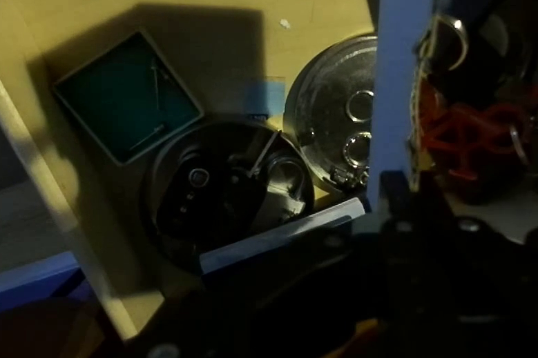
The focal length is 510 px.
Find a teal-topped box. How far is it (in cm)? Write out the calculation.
Position in the image: (126, 95)
Edges: (98, 56), (157, 144)
Size in pixels = √((157 − 98)² + (144 − 56)²) = 106 px
True size ≈ 7.0 cm
Depth = focal length × true size ÷ size in pixels = 510 × 7.0 ÷ 106 = 33.7 cm
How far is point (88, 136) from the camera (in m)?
0.36
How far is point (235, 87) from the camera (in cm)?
36.4
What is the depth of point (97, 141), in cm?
34.6
